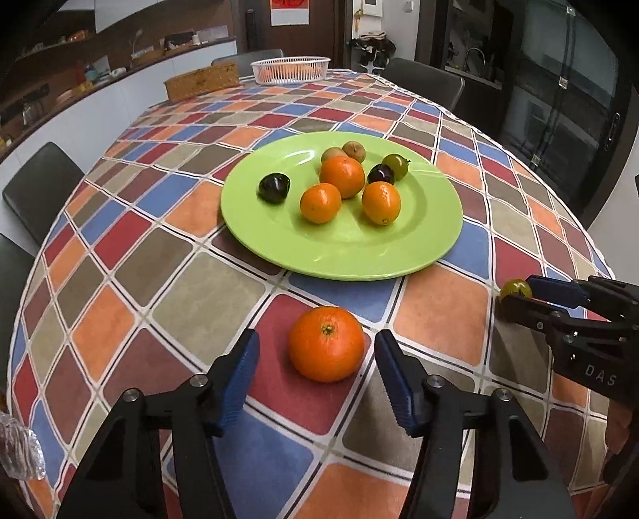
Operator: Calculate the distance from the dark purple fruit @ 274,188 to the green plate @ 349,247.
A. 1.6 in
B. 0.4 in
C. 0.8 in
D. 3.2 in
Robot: D. 3.2 in
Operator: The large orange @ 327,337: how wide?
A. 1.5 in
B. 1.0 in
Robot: A. 1.5 in
